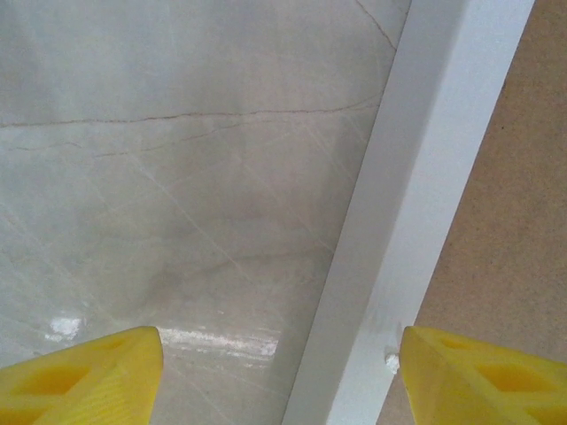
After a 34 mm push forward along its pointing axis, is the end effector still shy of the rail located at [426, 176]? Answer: no
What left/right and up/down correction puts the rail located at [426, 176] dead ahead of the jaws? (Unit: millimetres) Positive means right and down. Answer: (+37, -42)
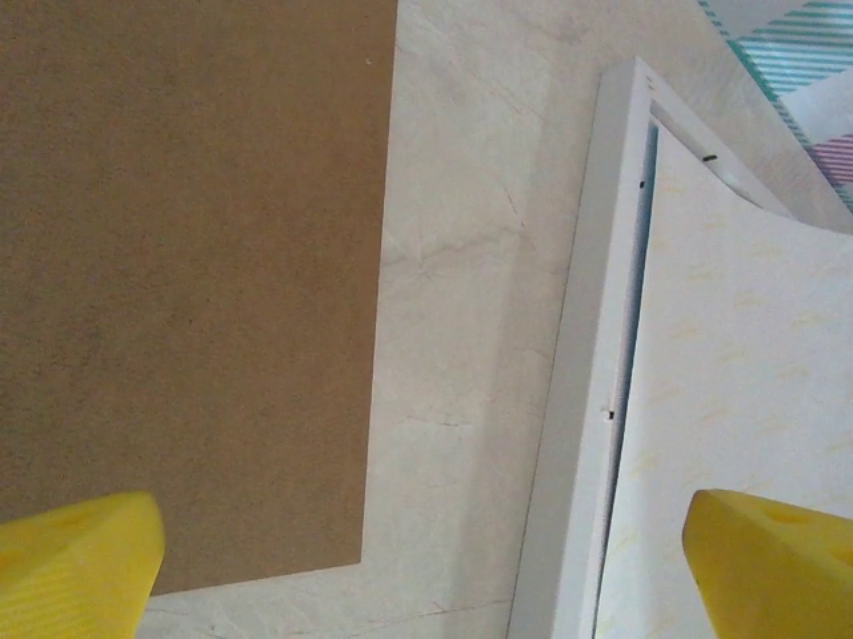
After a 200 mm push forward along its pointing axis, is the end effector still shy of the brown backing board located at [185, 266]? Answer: no
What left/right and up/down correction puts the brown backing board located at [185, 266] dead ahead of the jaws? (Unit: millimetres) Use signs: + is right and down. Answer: (-78, -12)
